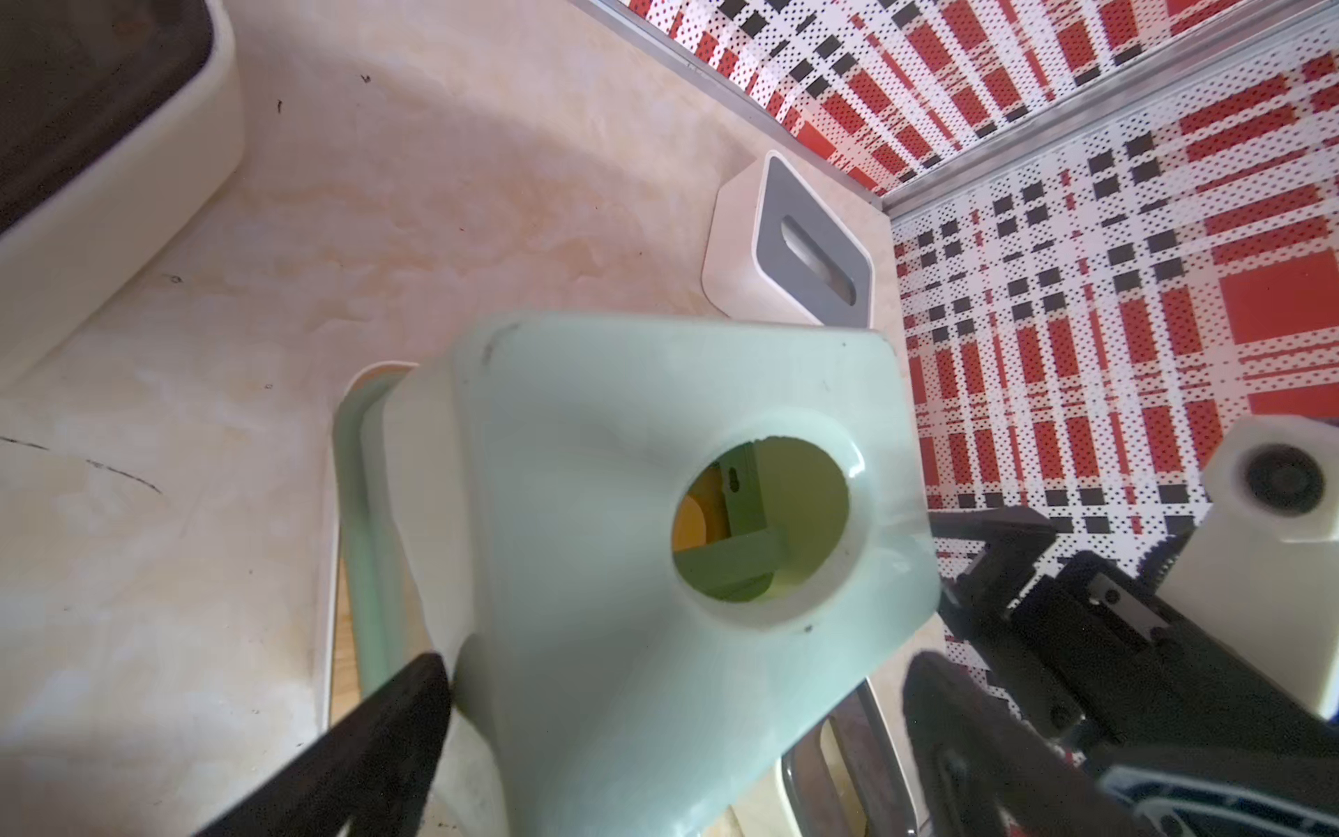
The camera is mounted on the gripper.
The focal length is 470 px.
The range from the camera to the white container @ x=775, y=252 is 15.1 inches.
